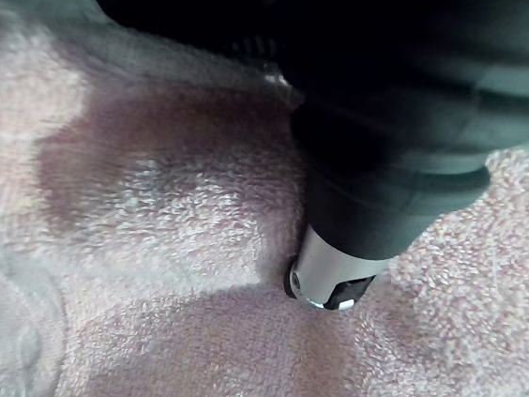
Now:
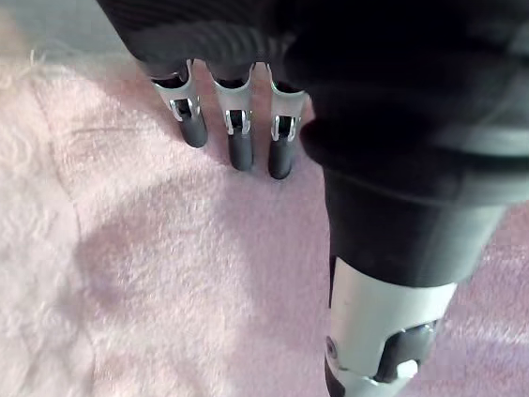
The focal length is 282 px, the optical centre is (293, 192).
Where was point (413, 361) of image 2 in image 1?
on the gripper
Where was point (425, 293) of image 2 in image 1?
on the gripper
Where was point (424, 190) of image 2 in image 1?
on the gripper
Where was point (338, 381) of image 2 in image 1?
on the gripper
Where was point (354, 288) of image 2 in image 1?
on the gripper
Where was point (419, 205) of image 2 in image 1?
on the gripper
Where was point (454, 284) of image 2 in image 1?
on the gripper
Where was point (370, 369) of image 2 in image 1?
on the gripper
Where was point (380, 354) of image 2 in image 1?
on the gripper
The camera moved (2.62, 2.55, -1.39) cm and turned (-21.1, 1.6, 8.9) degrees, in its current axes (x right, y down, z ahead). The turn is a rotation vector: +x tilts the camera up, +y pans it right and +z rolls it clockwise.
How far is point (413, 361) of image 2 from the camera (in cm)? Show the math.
In image 1: it moves with the camera, so can't triangulate
Depth ≈ 6.7 cm
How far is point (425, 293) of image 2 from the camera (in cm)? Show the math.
In image 1: it moves with the camera, so can't triangulate
Depth ≈ 5.5 cm
